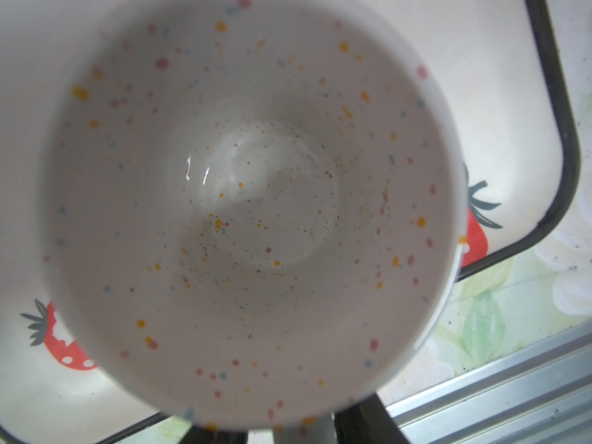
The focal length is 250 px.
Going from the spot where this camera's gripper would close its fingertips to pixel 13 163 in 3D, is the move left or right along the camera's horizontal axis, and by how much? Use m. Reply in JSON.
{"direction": "left", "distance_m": 0.151}

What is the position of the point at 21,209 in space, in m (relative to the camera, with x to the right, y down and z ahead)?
(-0.151, -0.007, 0.136)

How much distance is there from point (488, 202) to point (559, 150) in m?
0.04

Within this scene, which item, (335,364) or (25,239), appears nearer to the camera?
(335,364)

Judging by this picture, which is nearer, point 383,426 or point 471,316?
point 383,426

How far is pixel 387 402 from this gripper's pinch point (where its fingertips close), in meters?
0.12

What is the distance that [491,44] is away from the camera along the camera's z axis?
0.14m

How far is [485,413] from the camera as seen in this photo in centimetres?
18.3

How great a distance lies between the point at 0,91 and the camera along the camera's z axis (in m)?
0.13

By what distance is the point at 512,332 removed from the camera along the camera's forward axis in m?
0.17

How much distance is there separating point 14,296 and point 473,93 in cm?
28.2

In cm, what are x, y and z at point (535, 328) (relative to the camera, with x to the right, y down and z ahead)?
(16.3, 6.8, 17.4)

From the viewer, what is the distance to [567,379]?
0.18m

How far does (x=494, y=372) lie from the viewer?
0.18 metres

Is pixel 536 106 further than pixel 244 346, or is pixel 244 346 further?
pixel 536 106

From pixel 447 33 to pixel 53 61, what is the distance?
0.686 feet

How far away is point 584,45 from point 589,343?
183 millimetres

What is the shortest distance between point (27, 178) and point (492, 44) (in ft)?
0.86

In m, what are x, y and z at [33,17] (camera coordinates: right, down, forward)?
(-0.133, -0.097, 0.122)

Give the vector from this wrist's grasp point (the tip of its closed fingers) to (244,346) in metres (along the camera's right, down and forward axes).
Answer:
(-0.014, -0.014, -0.021)

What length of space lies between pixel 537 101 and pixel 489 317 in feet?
0.41

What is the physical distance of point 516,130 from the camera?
14.3 cm

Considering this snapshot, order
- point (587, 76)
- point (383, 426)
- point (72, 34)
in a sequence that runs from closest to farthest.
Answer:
1. point (383, 426)
2. point (72, 34)
3. point (587, 76)

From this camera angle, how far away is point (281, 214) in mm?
135

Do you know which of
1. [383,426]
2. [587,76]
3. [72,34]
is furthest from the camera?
[587,76]

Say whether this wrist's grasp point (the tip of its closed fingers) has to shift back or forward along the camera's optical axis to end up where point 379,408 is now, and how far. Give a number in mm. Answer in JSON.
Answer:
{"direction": "back", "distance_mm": 29}

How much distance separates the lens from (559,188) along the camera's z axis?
141 mm
